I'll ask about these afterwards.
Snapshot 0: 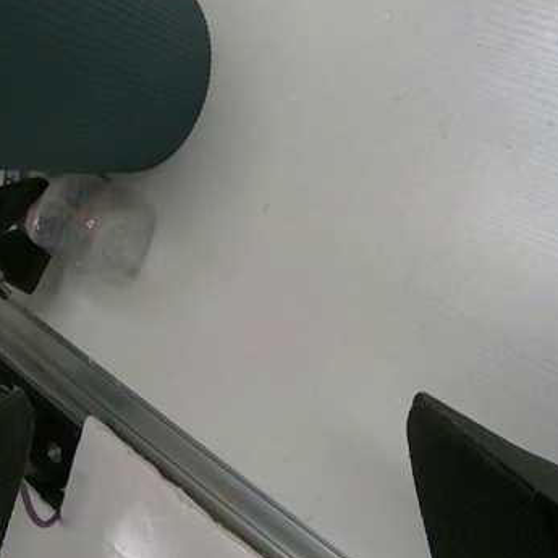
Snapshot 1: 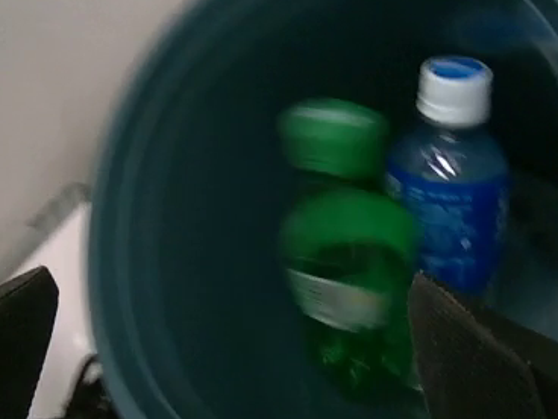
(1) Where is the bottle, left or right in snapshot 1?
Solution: Right.
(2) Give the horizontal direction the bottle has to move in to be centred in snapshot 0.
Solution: Right.
